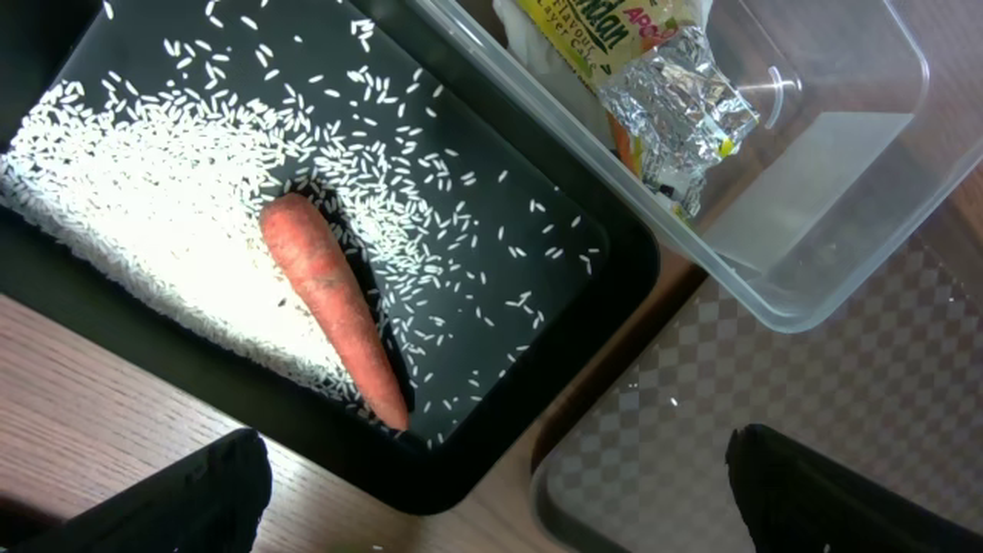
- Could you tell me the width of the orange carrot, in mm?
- about 24 mm
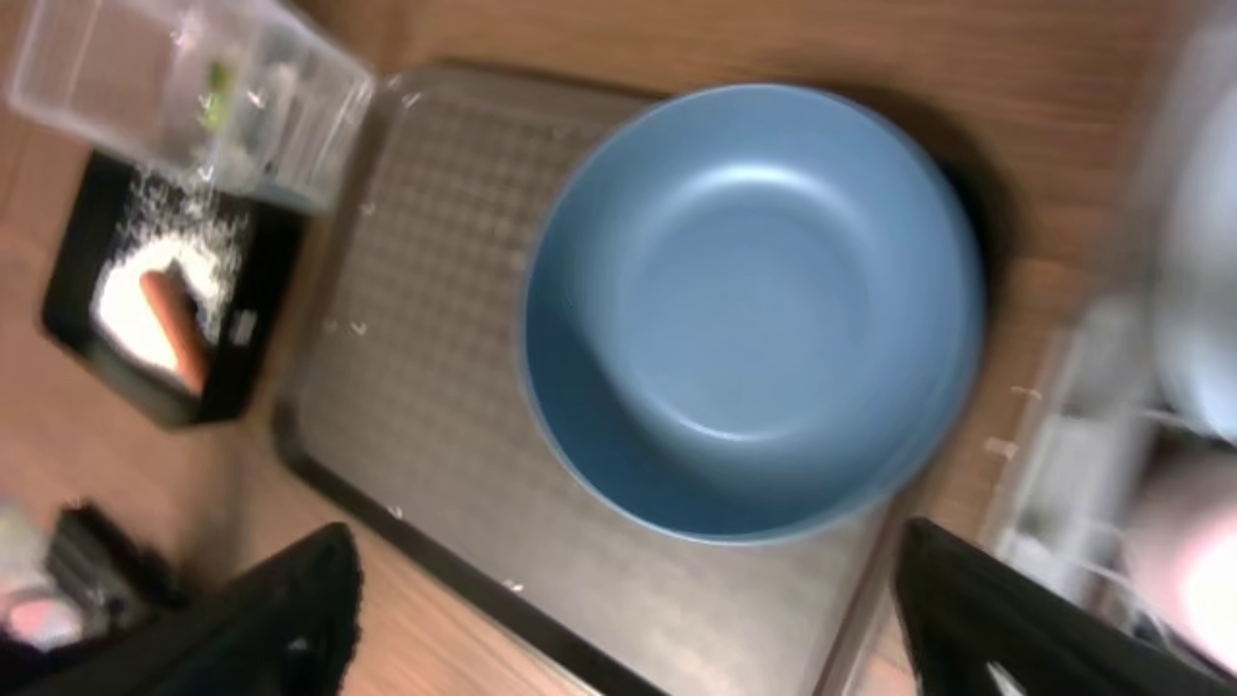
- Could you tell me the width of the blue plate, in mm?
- about 202 mm
